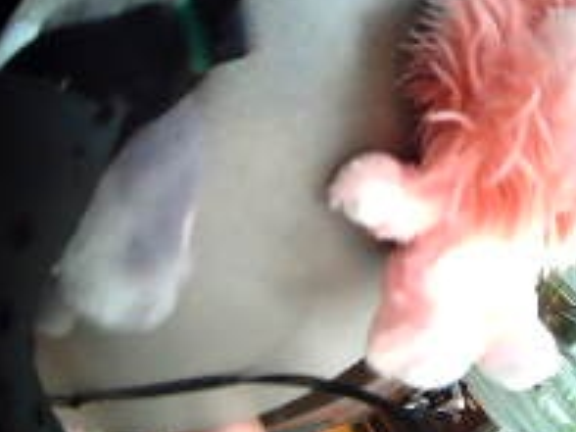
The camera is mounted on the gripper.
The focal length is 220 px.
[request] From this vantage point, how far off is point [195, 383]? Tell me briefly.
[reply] Looks like 15.6 cm.
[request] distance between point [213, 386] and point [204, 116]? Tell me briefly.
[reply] Estimated: 20.3 cm.
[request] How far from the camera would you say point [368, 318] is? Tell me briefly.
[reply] Roughly 16.4 cm.
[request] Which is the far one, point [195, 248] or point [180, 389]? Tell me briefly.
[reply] Looks like point [180, 389].
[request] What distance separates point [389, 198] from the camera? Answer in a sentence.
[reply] The camera is 7.4 cm from point [389, 198].
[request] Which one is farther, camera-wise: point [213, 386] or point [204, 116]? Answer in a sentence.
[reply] Point [213, 386] is the more distant one.
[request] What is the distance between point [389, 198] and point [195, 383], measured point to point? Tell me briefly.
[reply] Close to 20.5 cm.
